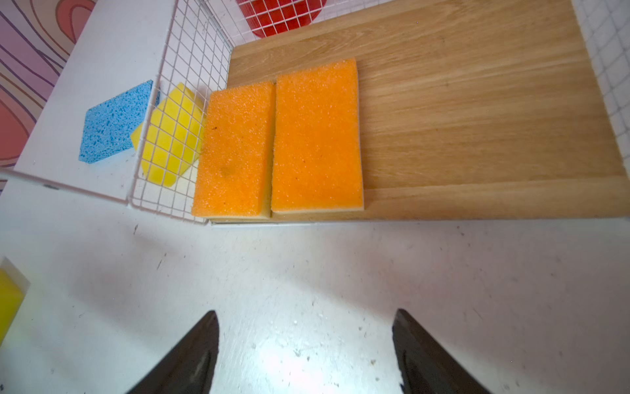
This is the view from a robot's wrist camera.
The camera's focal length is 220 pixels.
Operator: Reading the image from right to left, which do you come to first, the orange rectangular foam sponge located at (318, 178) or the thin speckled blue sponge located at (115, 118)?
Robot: The orange rectangular foam sponge
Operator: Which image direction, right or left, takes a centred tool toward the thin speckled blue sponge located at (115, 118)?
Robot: Left
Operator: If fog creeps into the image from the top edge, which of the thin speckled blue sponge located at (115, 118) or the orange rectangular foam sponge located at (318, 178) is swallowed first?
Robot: The thin speckled blue sponge
